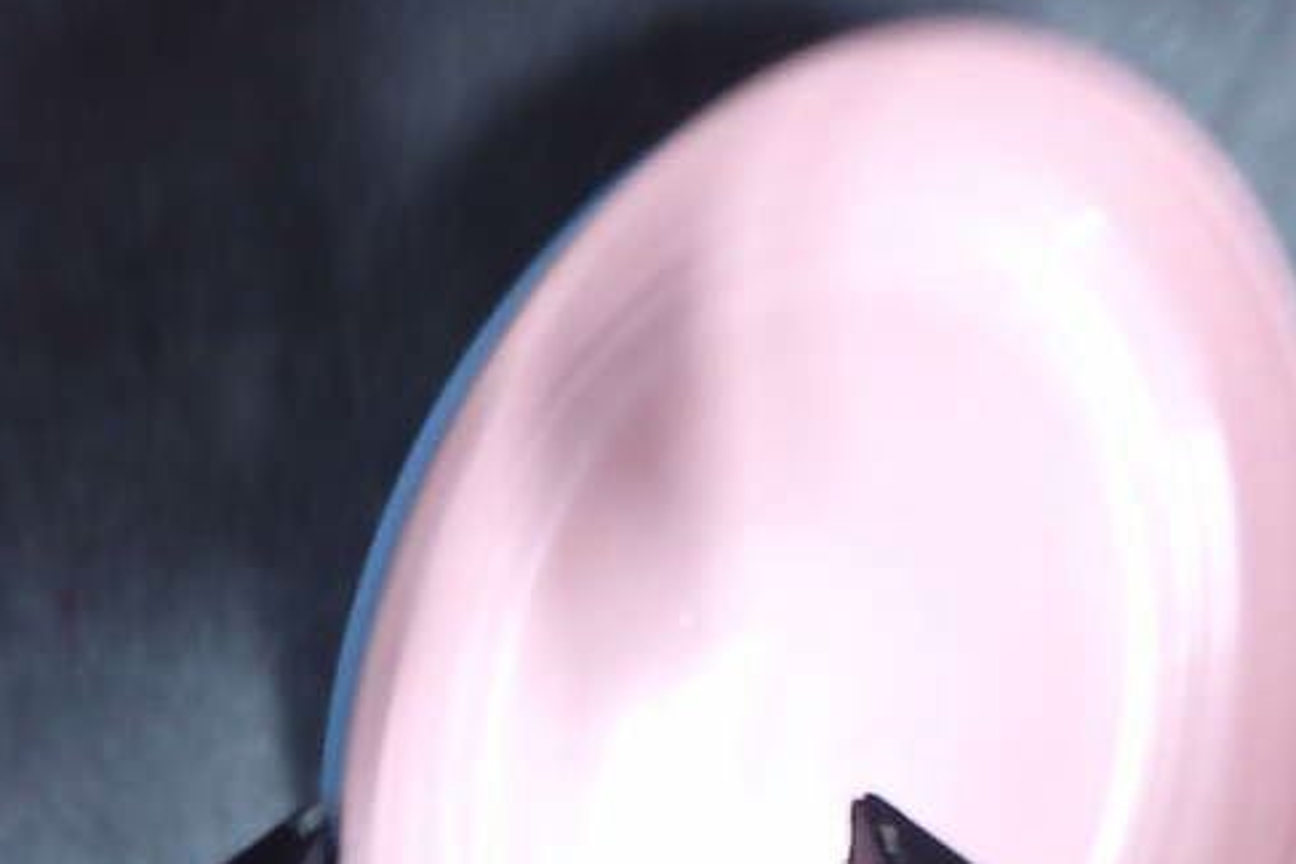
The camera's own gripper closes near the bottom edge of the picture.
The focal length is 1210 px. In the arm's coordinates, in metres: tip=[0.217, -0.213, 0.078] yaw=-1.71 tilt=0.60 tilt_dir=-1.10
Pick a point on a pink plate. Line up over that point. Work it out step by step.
Pink plate: pixel (889, 460)
Going straight down, the gripper lands at: (465, 775)
Offset right in the picture ≈ 0.075 m
Offset up in the picture ≈ 0.042 m
Picture right, in the arm's axes = (cos(yaw), sin(yaw)) = (cos(-1.71), sin(-1.71)) = (-0.139, -0.990)
Picture up, in the arm's axes = (-sin(yaw), cos(yaw)) = (0.990, -0.139)
Move = offset right × picture right + offset up × picture up = 0.075 × (-0.139, -0.990) + 0.042 × (0.990, -0.139) = (0.031, -0.080) m
Goal = tip + move = (0.217, -0.213) + (0.031, -0.080) = (0.248, -0.293) m
Length of the move = √(0.031² + (-0.080)²) = 0.086 m
Lined up before the move (within 0.02 m)? 0.086 ≥ 0.02, so no
